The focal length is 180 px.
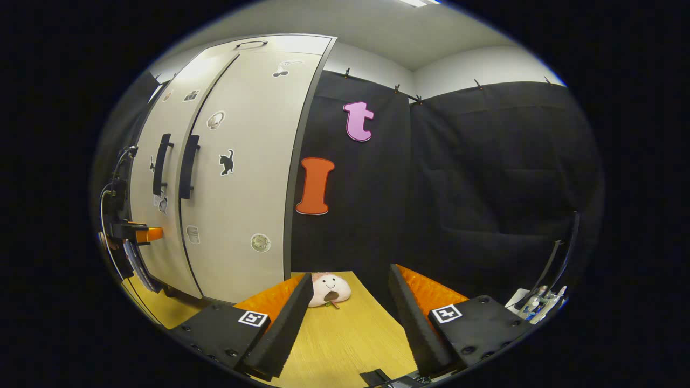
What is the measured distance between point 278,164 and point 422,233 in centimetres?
90.1

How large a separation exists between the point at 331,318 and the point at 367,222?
642 millimetres

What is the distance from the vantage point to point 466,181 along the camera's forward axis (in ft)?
2.474

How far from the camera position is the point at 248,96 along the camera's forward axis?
0.902ft

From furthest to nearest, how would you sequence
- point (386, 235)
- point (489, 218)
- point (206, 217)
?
point (386, 235), point (489, 218), point (206, 217)

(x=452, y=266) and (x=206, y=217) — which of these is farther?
(x=452, y=266)

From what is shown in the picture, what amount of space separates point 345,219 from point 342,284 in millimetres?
441

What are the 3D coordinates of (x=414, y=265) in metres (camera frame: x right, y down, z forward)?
(0.422, 0.466, 0.922)

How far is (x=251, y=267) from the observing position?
0.295 metres

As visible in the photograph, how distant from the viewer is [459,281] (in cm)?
68.9

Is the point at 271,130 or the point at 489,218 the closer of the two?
the point at 271,130

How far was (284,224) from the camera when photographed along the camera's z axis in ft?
1.051

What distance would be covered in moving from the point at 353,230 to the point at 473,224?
66.1cm

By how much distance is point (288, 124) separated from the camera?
317 mm

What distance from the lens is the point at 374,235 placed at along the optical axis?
1.004m

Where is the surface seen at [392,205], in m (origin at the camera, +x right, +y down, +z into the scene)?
(0.291, 0.051, 1.038)

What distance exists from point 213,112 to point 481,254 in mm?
1187

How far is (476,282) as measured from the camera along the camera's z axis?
61.4 centimetres

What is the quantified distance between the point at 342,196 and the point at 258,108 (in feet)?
2.163

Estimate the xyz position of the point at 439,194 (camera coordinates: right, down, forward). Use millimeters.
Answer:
(534, -22, 878)

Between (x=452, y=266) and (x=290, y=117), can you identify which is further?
(x=452, y=266)

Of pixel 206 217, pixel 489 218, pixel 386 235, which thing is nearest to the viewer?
pixel 206 217

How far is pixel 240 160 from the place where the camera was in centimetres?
28.3
